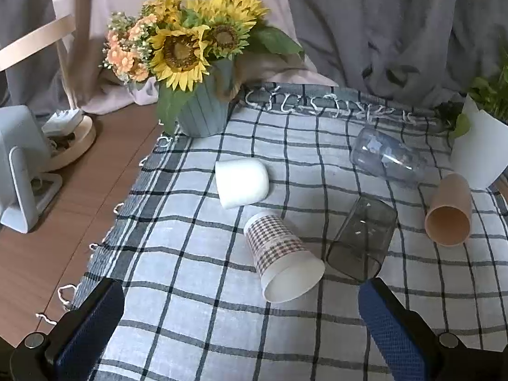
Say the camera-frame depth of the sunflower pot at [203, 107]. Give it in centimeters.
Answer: 48.5 centimeters.
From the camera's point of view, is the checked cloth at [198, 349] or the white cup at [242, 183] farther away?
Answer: The white cup is further.
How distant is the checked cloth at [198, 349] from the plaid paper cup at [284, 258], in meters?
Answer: Around 0.139 meters, point to point.
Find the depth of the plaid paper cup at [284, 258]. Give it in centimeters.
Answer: About 28.4 centimeters.
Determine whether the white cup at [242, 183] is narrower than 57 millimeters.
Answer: no
